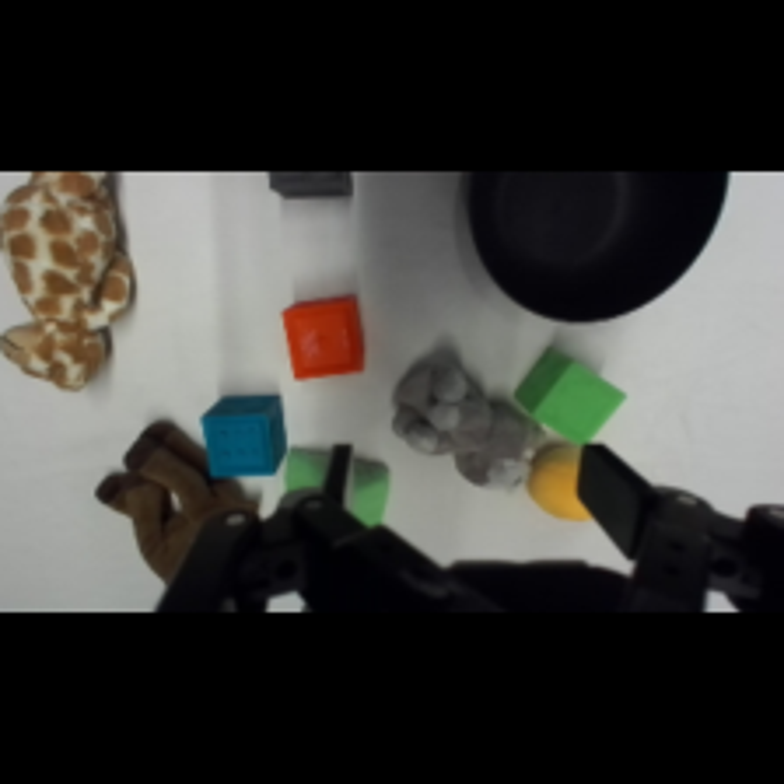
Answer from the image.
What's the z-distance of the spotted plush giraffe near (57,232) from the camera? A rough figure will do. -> 29 cm.
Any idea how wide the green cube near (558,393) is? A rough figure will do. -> Around 7 cm across.
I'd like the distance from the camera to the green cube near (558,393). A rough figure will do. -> 34 cm, roughly.
